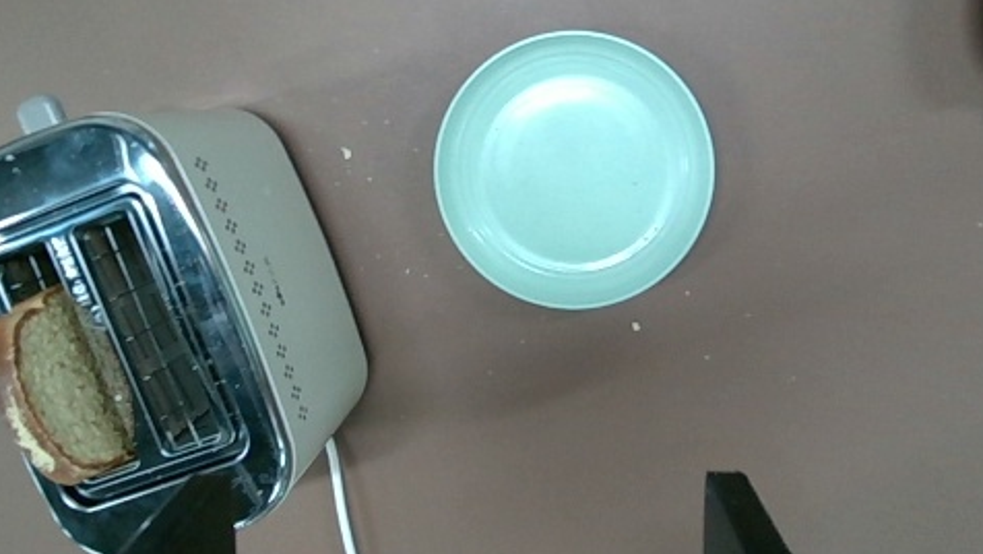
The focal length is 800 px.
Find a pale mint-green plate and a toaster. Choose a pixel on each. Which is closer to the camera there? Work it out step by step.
Pale mint-green plate: pixel (573, 158), depth ≈ 58.9 cm
Toaster: pixel (174, 224), depth ≈ 43.4 cm
Comparison: 43.4 < 58.9
Closer: toaster
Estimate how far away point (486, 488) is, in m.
0.630
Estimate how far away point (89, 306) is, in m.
0.442
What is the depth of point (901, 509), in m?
0.605
